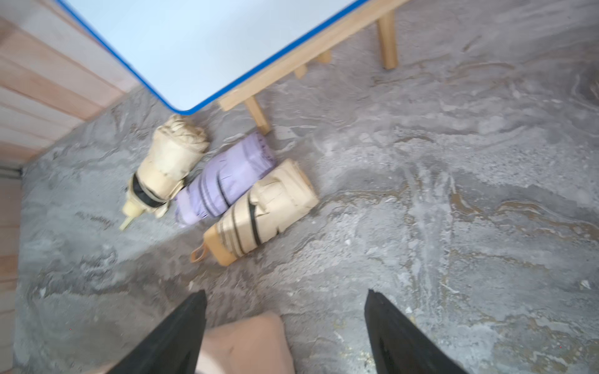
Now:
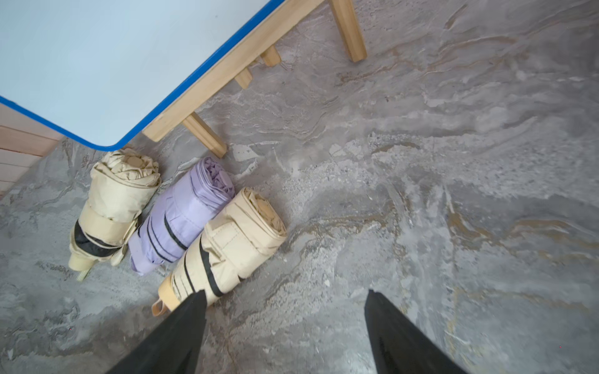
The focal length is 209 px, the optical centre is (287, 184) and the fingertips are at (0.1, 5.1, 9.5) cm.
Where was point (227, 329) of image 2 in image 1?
[257, 276]
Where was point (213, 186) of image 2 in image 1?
[262, 154]
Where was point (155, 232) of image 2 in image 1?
[207, 187]
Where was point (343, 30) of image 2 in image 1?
[383, 43]
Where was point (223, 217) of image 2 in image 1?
[271, 178]
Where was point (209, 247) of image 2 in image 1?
[256, 201]
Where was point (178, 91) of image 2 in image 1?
[253, 73]
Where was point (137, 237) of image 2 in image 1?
[185, 193]
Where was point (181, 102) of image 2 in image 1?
[254, 81]
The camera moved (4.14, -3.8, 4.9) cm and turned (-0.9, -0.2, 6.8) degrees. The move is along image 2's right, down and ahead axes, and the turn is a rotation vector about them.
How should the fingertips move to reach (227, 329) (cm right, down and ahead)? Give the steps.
Match in image 1: (257, 276)
Lens distortion: small
Corrected for the turn = (257, 276) rotated by (0.9, 0.2, -6.8) degrees = (269, 275)
Parallax in y = 275 − 329 = -54 px
Pixels from centre = 275 − 184 = 91 px
Depth = (focal length × move down − pixels from centre × move ahead) / parallax = (209 × (-3.8) − 91 × 4.9) / (-54) = (-794.2 − 445.9) / (-54) = -1240.1 / (-54) = 23.0 cm
Right of the camera ≈ -6.5 cm
Down from the camera ≈ 14.9 cm
Offset = (right, down, depth) − fingertips = (-6.5, 14.9, 23.0) − (0.1, 5.1, 9.5) = (-6.6, 9.8, 13.5) cm
Between the fingers? no
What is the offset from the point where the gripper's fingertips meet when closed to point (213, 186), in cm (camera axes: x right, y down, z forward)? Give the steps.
Match in image 1: (262, 154)
Lens distortion: small
Corrected for the turn = (262, 154) rotated by (0.9, 0.2, -6.8) degrees = (259, 154)
Parallax in x = 259 − 213 = 46 px
Pixels from centre = 259 − 287 = -28 px
Depth = (focal length × move right − pixels from centre × move ahead) / parallax = (209 × 4.14 − (-28) × 4.9) / 46 = (865.26 − (-137.2)) / 46 = 1002.46 / 46 = 21.8 cm
Right of the camera = (x − centre x) × depth / focal length = (213 − 287) × 21.8 / 209 = -7.7 cm
Down from the camera = (y − centre y) × depth / focal length = (186 − 184) × 21.8 / 209 = 0.2 cm
Offset = (right, down, depth) − fingertips = (-7.7, 0.2, 21.8) − (0.1, 5.1, 9.5) = (-7.8, -4.9, 12.3) cm
Between the fingers? no
